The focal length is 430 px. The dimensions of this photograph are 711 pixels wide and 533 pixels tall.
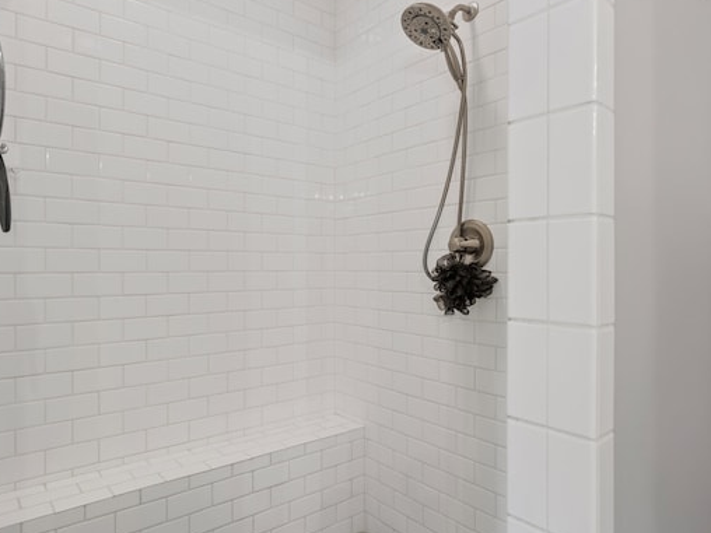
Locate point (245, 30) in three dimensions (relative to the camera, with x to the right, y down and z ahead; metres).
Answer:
(-0.46, -0.98, 1.81)

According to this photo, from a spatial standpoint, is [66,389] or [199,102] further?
[199,102]

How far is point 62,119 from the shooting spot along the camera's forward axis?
1388mm

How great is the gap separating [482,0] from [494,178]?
0.60 m

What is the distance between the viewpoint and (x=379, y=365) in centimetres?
184

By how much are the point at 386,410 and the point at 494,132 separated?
3.76ft

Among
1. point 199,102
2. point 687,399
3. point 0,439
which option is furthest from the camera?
point 199,102

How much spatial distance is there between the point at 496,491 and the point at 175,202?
152 centimetres

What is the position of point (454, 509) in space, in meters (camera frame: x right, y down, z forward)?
(0.35, 0.87, 1.54)

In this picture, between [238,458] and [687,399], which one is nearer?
[687,399]

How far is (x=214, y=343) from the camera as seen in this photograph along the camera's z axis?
170 centimetres

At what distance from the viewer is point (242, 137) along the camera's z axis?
180 centimetres

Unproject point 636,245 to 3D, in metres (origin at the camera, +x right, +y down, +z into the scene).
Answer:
(0.40, -0.03, 0.63)

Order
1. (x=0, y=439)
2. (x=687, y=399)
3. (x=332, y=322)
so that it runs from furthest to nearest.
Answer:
(x=332, y=322), (x=0, y=439), (x=687, y=399)

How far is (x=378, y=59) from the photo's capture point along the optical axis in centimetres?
187

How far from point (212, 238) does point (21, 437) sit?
897 mm

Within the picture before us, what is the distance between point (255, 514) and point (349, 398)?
61cm

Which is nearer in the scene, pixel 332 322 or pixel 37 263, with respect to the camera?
pixel 37 263

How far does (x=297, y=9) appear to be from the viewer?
197 cm

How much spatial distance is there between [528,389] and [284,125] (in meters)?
1.65

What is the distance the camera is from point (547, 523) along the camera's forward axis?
56cm

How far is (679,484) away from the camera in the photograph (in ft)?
2.47

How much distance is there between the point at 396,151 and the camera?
178cm
